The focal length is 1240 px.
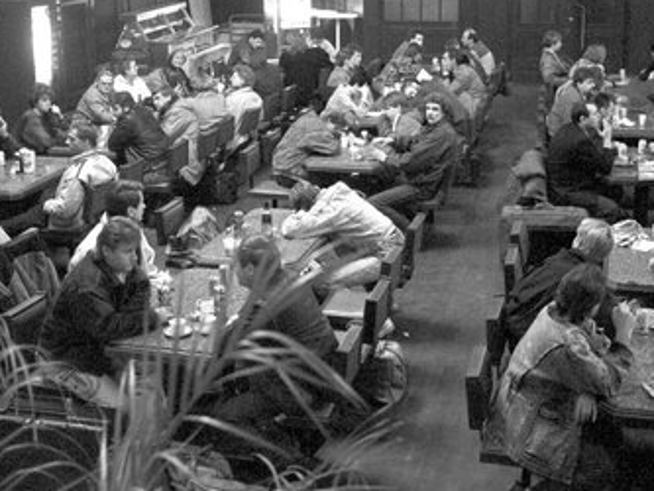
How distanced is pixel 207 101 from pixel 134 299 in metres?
5.92

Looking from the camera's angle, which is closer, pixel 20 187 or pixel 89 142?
pixel 20 187

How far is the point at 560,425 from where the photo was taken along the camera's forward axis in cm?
532

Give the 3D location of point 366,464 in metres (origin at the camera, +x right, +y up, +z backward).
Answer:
(0.20, -1.14, -6.48)

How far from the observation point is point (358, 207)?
7901 millimetres

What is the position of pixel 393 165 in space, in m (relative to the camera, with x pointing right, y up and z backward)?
(0.55, 0.66, -10.21)

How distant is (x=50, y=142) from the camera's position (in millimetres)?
11224

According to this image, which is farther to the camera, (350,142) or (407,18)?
(407,18)

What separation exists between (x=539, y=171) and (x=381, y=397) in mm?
2631

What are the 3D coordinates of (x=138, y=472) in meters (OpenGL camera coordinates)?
(-0.40, -0.48, -2.66)

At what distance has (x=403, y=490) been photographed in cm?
622

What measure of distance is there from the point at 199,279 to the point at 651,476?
8.67ft

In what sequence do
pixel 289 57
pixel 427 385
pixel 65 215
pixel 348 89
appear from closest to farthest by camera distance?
pixel 427 385 → pixel 65 215 → pixel 348 89 → pixel 289 57

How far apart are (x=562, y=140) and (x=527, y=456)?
15.5 feet

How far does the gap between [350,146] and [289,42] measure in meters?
5.64

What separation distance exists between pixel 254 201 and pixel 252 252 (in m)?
6.33

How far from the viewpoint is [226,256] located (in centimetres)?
752

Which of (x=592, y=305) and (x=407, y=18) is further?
(x=407, y=18)

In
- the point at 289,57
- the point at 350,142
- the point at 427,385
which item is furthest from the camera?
the point at 289,57

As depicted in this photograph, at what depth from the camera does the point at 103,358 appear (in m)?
6.15

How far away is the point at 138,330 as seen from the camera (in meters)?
6.06

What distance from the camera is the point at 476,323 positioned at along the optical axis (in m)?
8.69

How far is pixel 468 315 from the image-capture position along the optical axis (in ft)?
29.0
